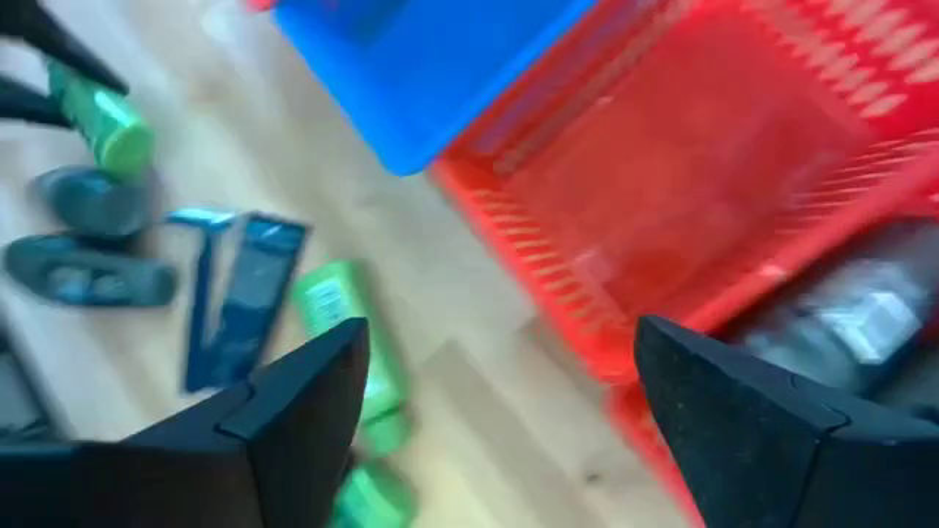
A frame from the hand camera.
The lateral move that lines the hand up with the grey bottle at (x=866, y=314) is 12.6 centimetres right.
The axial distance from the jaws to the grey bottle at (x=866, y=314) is 4.9 centimetres.
